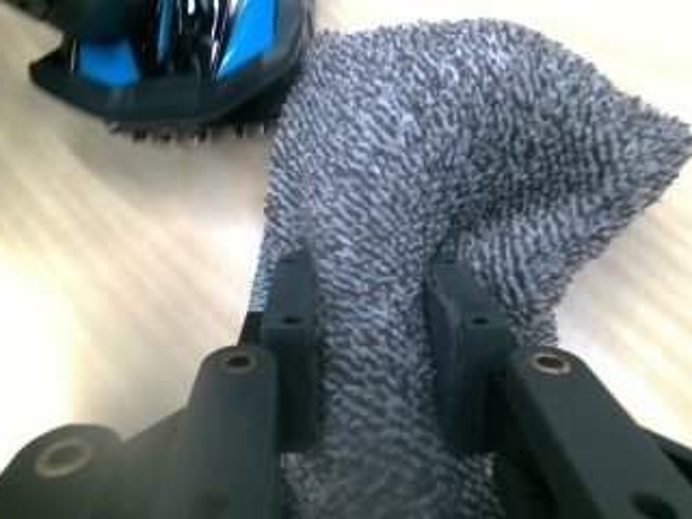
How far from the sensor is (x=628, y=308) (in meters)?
0.121

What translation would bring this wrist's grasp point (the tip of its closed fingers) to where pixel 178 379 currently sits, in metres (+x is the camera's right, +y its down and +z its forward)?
(-0.047, 0.025, 0.008)

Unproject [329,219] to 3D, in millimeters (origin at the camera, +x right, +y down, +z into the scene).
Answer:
(-3, -7, 82)

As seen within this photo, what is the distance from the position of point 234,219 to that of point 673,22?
0.465 ft

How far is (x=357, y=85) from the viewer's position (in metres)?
0.085

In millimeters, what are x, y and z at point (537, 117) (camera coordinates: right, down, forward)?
(34, -25, 85)

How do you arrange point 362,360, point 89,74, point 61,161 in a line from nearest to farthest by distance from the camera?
point 362,360
point 89,74
point 61,161

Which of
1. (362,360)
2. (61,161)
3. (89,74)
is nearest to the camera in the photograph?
(362,360)

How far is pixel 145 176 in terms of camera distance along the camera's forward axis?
13.8 centimetres

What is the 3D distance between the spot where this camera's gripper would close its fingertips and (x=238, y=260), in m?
0.037

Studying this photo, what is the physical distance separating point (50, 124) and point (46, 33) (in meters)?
0.036

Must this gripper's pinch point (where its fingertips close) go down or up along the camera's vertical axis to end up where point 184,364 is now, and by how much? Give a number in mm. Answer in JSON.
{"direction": "down", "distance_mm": 21}

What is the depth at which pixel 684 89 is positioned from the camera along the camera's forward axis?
0.137m

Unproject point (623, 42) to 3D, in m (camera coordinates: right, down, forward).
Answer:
(0.082, -0.064, 0.142)

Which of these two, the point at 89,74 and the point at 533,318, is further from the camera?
the point at 89,74

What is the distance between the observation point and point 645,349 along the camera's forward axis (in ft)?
0.388

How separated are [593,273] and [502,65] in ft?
0.217

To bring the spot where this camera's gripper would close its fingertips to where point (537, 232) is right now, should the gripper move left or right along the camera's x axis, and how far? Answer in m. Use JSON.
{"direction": "right", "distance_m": 0.031}

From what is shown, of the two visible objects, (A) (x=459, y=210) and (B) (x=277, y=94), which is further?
(B) (x=277, y=94)

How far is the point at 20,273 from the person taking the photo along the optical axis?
0.131m

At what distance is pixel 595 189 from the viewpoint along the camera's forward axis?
0.088 meters

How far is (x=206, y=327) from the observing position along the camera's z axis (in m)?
0.124

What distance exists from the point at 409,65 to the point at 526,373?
0.178ft

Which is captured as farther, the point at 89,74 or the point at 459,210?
the point at 89,74

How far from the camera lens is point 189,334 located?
12.4 cm

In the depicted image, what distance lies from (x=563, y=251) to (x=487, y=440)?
1.43 inches
